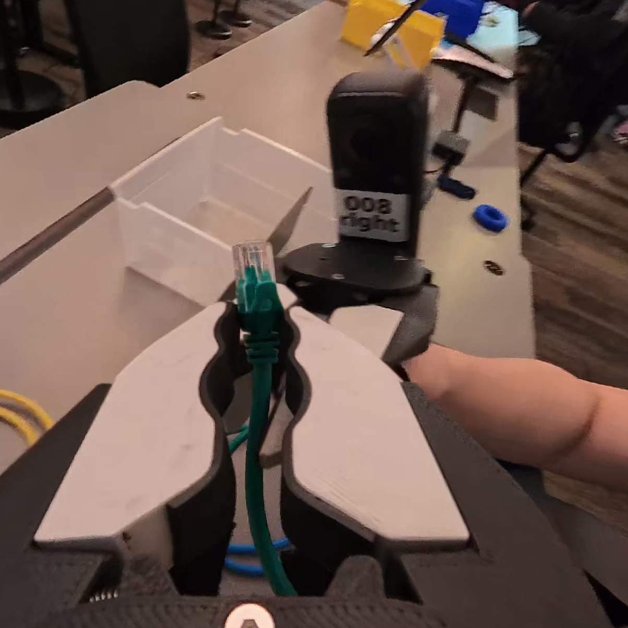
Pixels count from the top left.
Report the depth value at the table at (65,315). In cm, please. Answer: 38.3cm
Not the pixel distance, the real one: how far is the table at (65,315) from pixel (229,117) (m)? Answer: 0.590m
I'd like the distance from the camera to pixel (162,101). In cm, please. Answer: 72.0cm
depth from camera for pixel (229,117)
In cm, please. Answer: 82.7cm
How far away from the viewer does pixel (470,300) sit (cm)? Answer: 62.9cm
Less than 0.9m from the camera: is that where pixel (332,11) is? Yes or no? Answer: No
